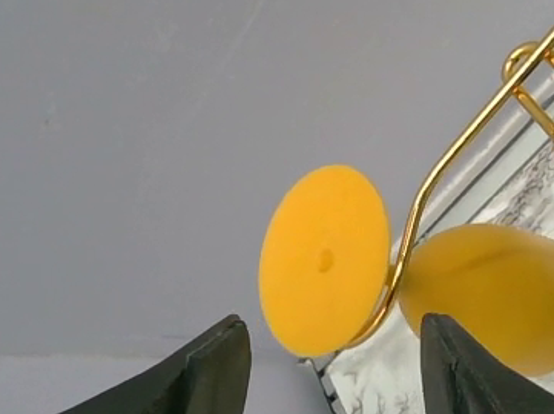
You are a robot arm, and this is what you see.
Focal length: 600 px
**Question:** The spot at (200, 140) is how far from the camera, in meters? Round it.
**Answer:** approx. 0.41 m

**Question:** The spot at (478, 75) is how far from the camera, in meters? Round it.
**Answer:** approx. 0.44 m

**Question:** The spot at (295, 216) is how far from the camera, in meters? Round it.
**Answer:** approx. 0.25 m

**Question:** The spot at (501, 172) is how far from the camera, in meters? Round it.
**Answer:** approx. 0.48 m

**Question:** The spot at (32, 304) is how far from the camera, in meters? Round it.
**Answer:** approx. 0.46 m

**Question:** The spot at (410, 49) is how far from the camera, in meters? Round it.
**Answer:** approx. 0.41 m

